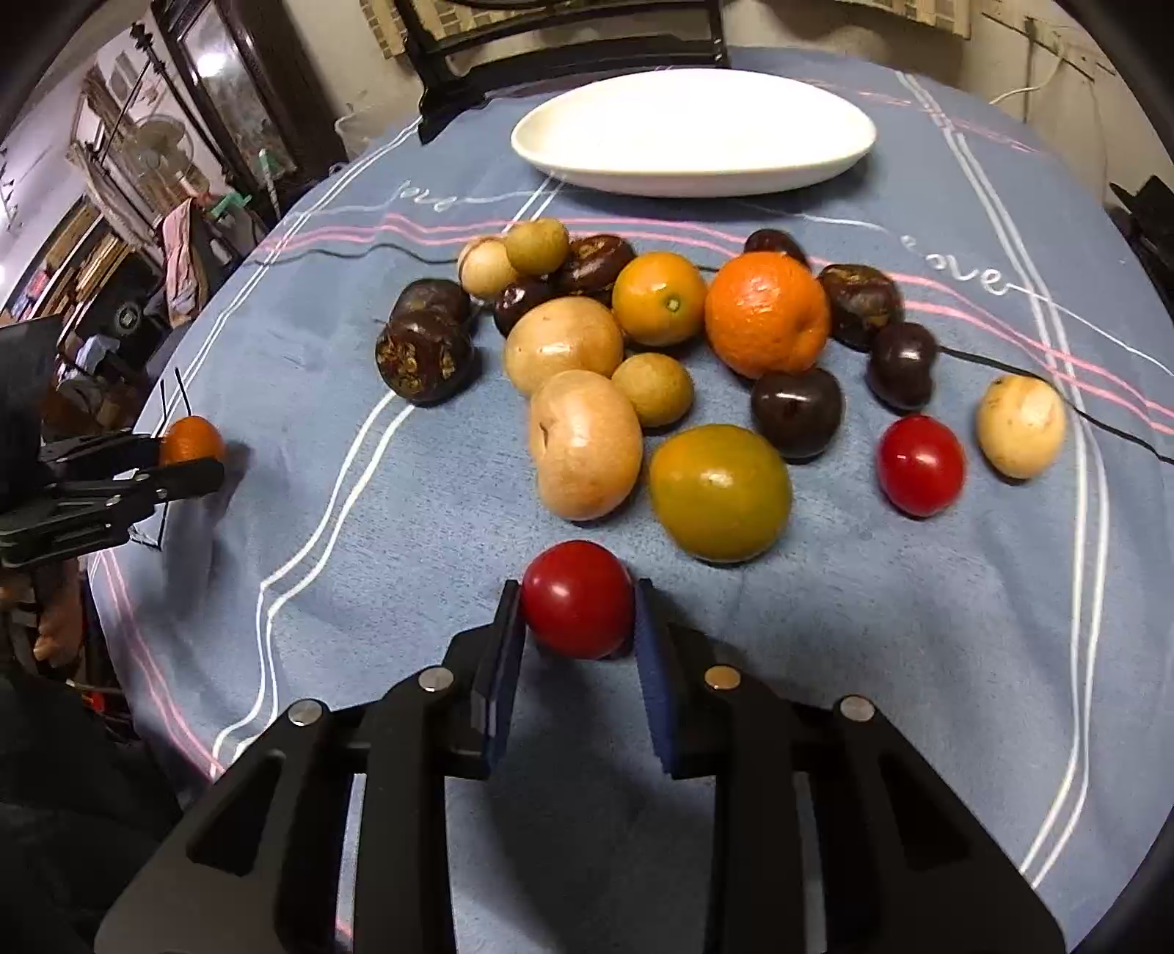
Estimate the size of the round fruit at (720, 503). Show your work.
Physical size ≈ 3.7 cm
Endpoints: (720, 425), (720, 562)
Size in the image = 562 − 425 = 137 px
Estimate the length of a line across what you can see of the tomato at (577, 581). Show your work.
Physical size ≈ 3.2 cm
Endpoints: (577, 540), (577, 657)
Size in the image = 657 − 540 = 117 px
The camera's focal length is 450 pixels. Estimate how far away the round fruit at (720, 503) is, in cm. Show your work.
Distance = focal length × physical size / size in the image = 450 × 3.7 / 137 = 12.2 cm
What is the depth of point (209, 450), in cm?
17.6
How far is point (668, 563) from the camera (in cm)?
13.4
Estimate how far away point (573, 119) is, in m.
0.285
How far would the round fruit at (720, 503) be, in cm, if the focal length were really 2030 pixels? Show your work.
Distance = focal length × physical size / size in the image = 2030 × 3.7 / 137 = 54.8 cm
